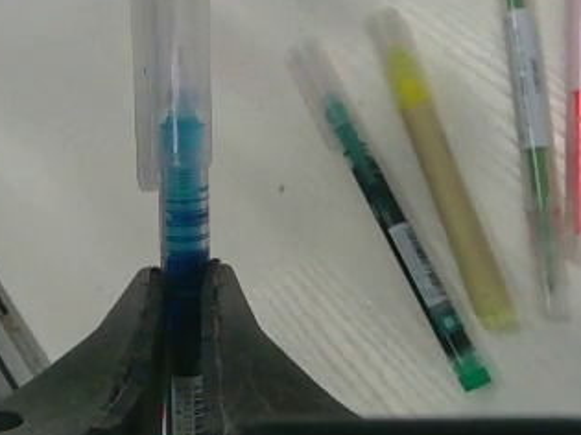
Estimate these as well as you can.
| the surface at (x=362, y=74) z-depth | 27.7 centimetres. |
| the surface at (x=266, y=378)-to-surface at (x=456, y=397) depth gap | 15.7 centimetres. |
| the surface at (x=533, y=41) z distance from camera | 24.6 centimetres. |
